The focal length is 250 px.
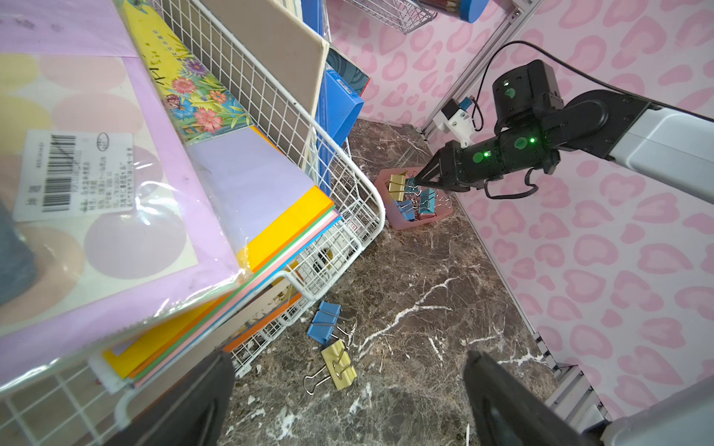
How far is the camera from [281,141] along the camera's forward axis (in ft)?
0.69

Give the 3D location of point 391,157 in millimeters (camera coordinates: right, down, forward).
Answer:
(114, -164, 669)

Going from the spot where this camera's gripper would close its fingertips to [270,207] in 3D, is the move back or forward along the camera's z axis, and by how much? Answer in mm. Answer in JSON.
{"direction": "forward", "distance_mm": 80}

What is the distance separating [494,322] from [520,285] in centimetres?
22.4

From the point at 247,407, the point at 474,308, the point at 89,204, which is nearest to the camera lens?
the point at 89,204

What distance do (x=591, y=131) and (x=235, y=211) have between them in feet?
1.18

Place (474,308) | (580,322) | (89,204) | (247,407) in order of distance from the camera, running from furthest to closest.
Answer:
(580,322) > (474,308) > (247,407) > (89,204)

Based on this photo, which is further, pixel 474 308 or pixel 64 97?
pixel 474 308

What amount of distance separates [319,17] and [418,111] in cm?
65.8

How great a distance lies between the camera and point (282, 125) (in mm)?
198

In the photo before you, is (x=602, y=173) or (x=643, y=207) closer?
(x=643, y=207)

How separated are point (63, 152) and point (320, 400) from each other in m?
0.33

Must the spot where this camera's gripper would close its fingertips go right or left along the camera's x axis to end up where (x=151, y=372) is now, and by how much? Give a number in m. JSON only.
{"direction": "left", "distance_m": 0.087}

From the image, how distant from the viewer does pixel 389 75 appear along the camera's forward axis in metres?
0.64

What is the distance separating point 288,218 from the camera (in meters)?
0.18

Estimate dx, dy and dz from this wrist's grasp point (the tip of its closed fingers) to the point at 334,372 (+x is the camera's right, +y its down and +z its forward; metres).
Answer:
(-0.019, 0.135, 0.235)

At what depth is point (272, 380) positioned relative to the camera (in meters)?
0.30

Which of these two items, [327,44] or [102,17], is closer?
[327,44]

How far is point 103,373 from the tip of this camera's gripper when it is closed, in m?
0.10

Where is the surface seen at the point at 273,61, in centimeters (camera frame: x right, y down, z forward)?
(-5.2, -10.4, 17.3)

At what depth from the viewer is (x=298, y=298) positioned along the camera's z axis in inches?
8.04

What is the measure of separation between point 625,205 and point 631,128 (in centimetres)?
39.1

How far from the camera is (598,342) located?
0.56 m

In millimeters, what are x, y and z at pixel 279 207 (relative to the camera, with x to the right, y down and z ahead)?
(-49, -10, 178)

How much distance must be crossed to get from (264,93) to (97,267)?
14.7 centimetres

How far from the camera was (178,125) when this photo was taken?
0.577 feet

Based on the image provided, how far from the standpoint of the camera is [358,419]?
1.065 feet
